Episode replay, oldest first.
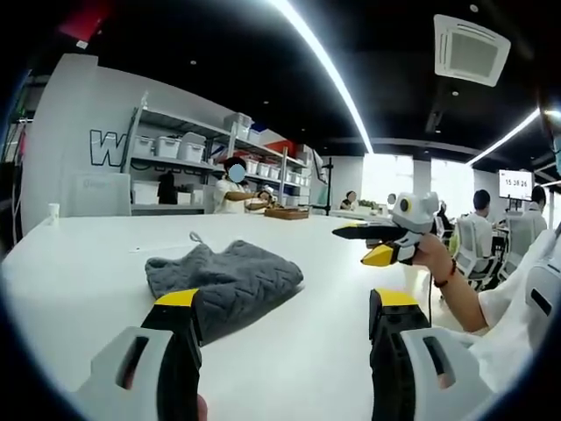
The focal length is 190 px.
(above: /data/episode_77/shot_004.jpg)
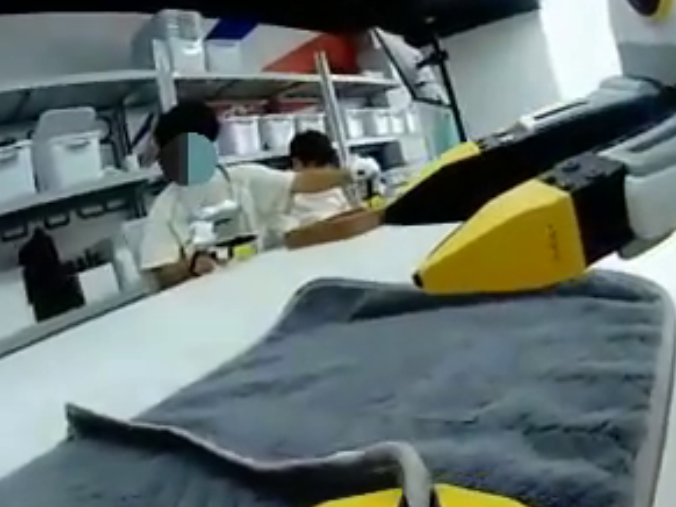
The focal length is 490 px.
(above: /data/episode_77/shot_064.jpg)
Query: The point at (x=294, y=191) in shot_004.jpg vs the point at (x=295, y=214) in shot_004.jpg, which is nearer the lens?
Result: That would be the point at (x=295, y=214) in shot_004.jpg.
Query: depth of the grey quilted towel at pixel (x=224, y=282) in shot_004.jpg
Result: It's roughly 22 centimetres from the lens.
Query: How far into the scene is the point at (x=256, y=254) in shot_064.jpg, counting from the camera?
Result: I'd estimate 147 centimetres.
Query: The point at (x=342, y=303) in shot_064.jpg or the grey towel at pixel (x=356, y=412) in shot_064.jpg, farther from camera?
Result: The point at (x=342, y=303) in shot_064.jpg is further away.
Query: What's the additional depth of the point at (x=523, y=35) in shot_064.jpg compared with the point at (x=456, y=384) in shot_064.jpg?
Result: My estimate is 464 centimetres.
